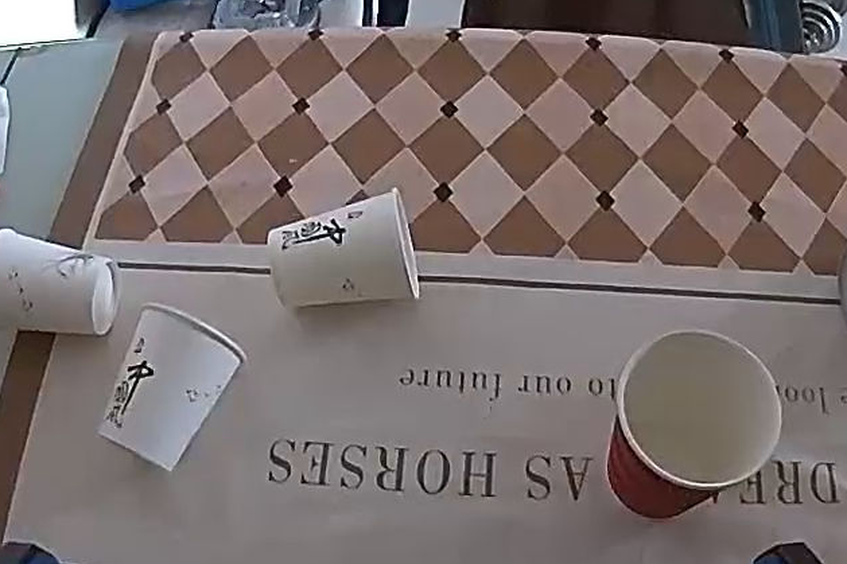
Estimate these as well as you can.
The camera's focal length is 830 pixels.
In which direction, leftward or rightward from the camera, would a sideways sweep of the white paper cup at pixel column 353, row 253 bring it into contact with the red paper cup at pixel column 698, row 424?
Rightward.
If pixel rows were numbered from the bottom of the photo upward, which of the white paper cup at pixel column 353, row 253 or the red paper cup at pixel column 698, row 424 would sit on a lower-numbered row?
The red paper cup.
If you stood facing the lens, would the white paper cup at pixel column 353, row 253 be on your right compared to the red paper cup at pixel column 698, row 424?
Yes.
